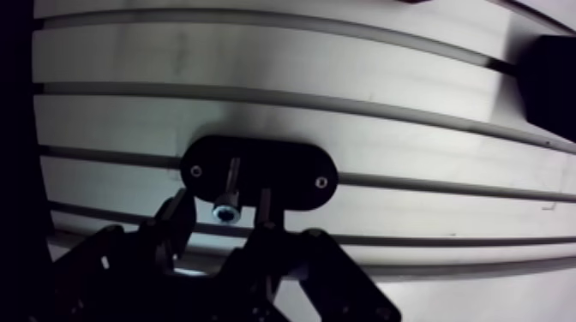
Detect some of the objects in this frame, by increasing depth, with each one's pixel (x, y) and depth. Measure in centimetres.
- silver metal bolt: [228, 214], 17.2 cm
- black oval plate: [299, 176], 21.1 cm
- silver metal bolt: [196, 171], 21.2 cm
- silver metal bolt: [321, 181], 21.2 cm

